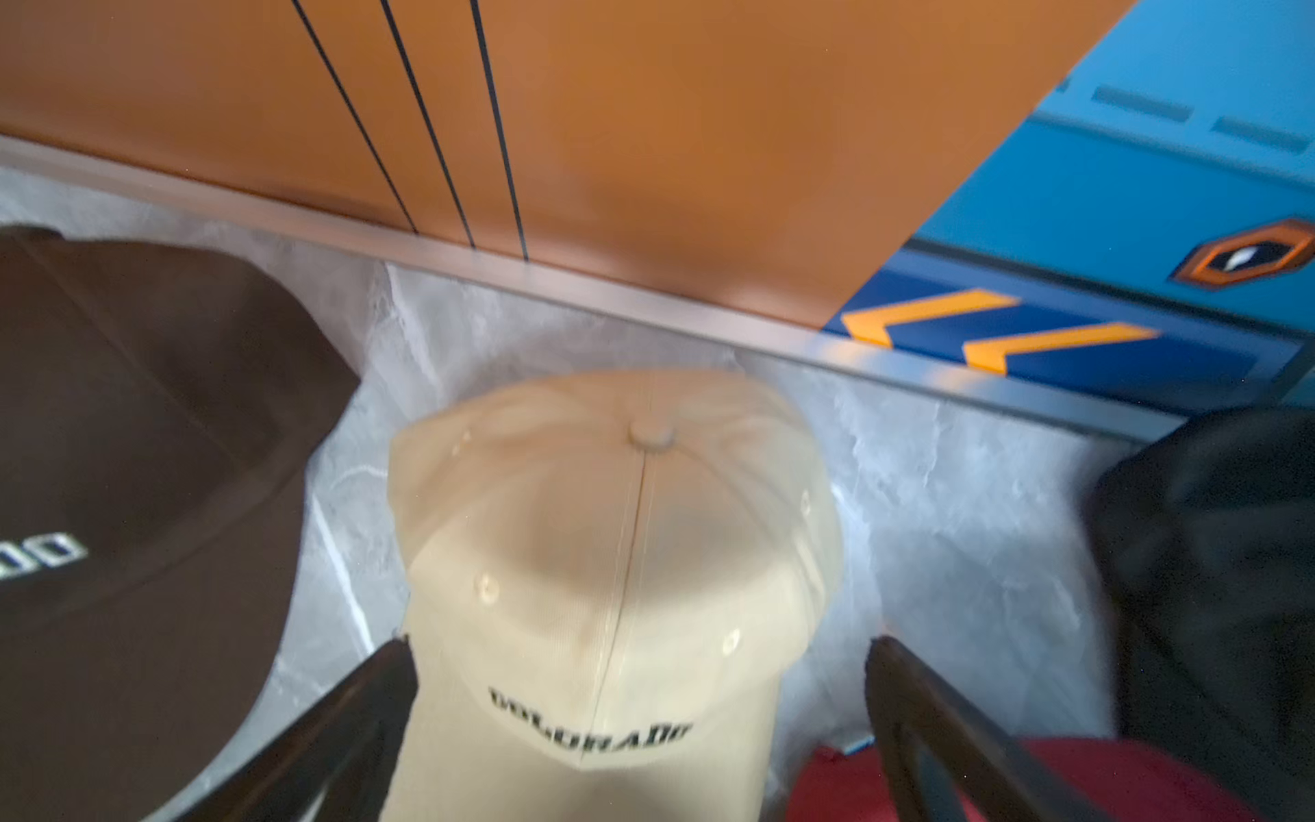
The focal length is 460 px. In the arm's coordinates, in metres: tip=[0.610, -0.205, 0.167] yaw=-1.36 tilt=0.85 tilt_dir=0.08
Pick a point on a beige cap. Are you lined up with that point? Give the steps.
Beige cap: pixel (618, 526)
Spot straight below the gripper: (621, 641)
Offset right in the picture ≈ -0.002 m
Offset up in the picture ≈ 0.031 m
Picture right, in the arm's axes = (cos(yaw), sin(yaw)) = (cos(-1.36), sin(-1.36)) = (0.209, -0.978)
Picture up, in the arm's axes = (-sin(yaw), cos(yaw)) = (0.978, 0.209)
Move = offset right * picture right + offset up * picture up = -0.002 * (0.209, -0.978) + 0.031 * (0.978, 0.209) = (0.030, 0.008) m
Goal = tip + move = (0.610, -0.205) + (0.030, 0.008) = (0.640, -0.197) m
Length of the move = sqrt(0.030^2 + 0.008^2) = 0.031 m
Lined up (within 0.02 m)? 0.031 >= 0.02, so no
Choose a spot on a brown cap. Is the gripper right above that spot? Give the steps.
Brown cap: pixel (175, 381)
Spot straight below the gripper: (621, 641)
Offset right in the picture ≈ -0.160 m
Offset up in the picture ≈ 0.080 m
Picture right, in the arm's axes = (cos(yaw), sin(yaw)) = (cos(-1.36), sin(-1.36)) = (0.209, -0.978)
Picture up, in the arm's axes = (-sin(yaw), cos(yaw)) = (0.978, 0.209)
Move = offset right * picture right + offset up * picture up = -0.160 * (0.209, -0.978) + 0.080 * (0.978, 0.209) = (0.045, 0.173) m
Goal = tip + move = (0.610, -0.205) + (0.045, 0.173) = (0.655, -0.032) m
Length of the move = sqrt(0.045^2 + 0.173^2) = 0.179 m
Lined up (within 0.02 m)? 0.179 >= 0.02, so no
